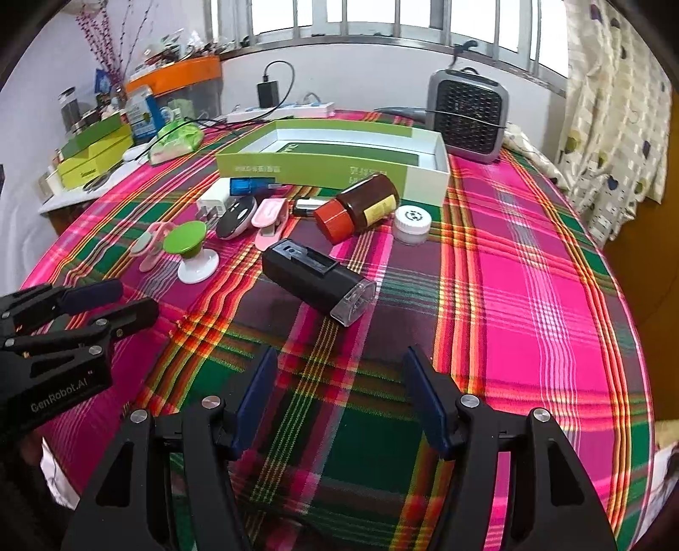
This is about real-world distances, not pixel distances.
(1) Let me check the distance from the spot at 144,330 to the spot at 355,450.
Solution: 14.3 centimeters
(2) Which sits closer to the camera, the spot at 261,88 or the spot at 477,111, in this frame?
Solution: the spot at 477,111
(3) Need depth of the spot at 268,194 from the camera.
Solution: 22.4 centimeters
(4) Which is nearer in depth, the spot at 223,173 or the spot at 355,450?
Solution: the spot at 355,450
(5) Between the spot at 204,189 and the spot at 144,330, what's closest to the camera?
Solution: the spot at 144,330
